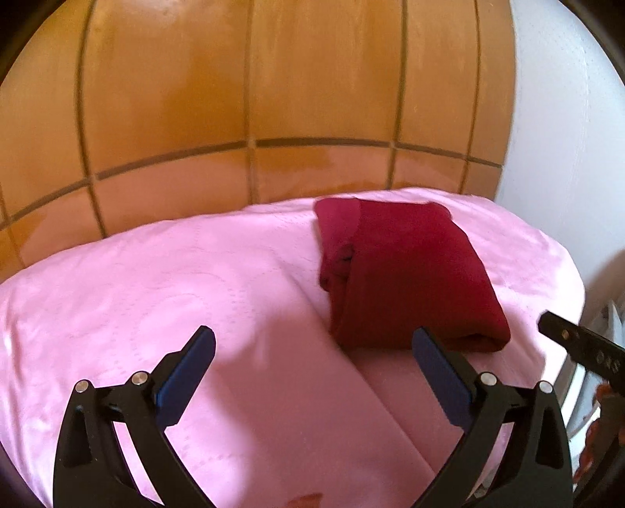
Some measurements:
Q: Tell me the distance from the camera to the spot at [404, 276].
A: 10.4 inches
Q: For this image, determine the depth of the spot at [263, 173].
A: 20.0 inches
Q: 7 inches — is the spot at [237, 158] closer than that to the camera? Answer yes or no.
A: No
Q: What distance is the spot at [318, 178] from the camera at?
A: 22.4 inches
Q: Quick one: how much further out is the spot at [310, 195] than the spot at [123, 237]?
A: 8.5 inches
